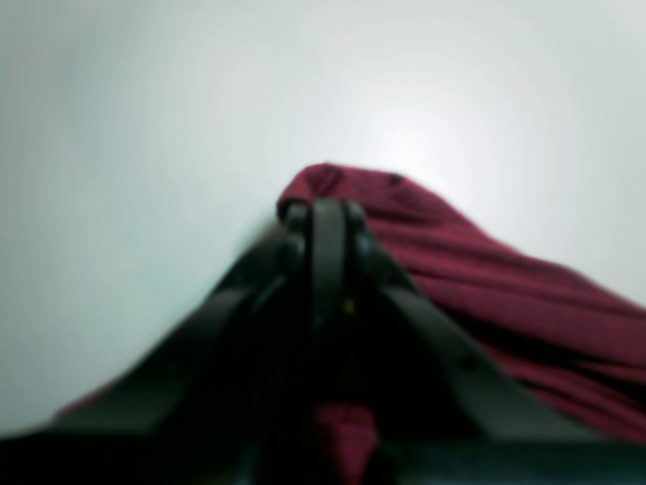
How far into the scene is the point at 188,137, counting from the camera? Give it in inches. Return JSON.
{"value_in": 5.9}
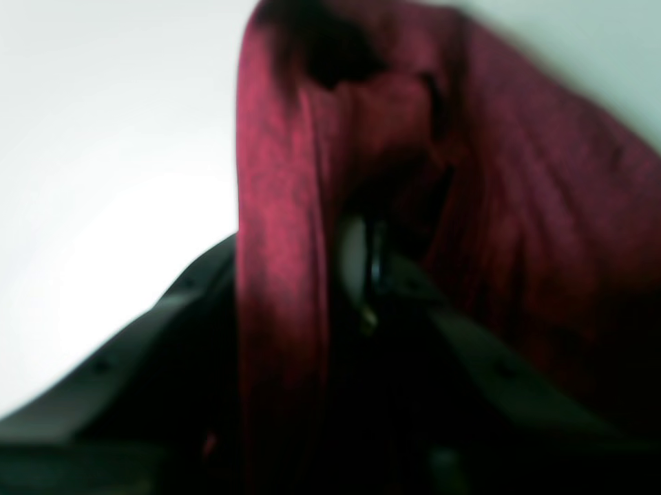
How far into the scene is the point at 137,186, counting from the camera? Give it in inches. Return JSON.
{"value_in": 7.2}
